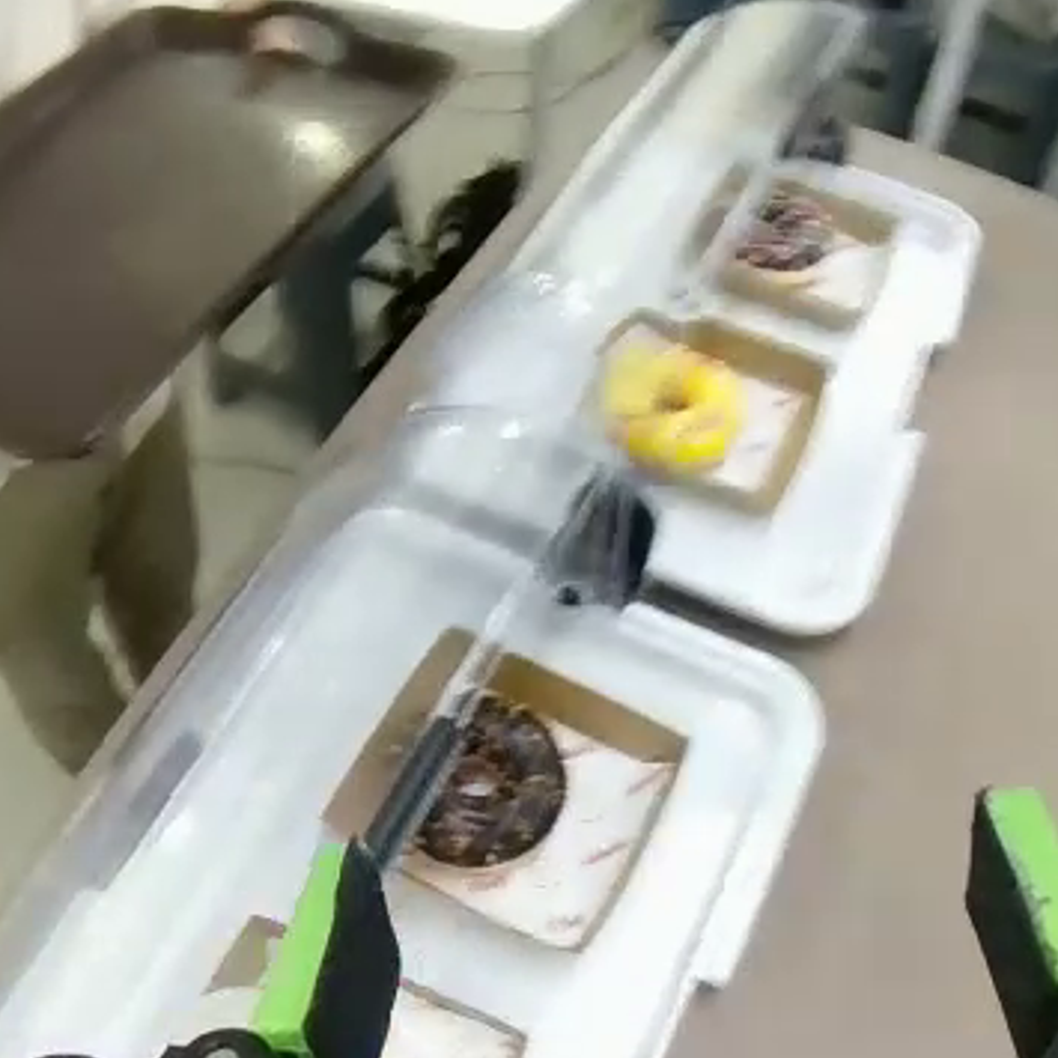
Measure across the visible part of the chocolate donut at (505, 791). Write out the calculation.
Real span ≈ 8.3 cm
Edges: (469, 865), (536, 715)
Apparent span = √((536 - 469)² + (865 - 715)²) = 164 px
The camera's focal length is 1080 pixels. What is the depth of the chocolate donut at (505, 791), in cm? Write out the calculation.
Depth = focal length × real span / apparent span = 1080 × 8.3 / 164 = 54.7 cm
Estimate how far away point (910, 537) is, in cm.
67.3
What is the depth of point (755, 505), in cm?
64.5
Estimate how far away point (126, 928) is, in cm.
48.1
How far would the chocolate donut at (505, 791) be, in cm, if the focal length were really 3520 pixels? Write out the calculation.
Depth = focal length × real span / apparent span = 3520 × 8.3 / 164 = 178.1 cm
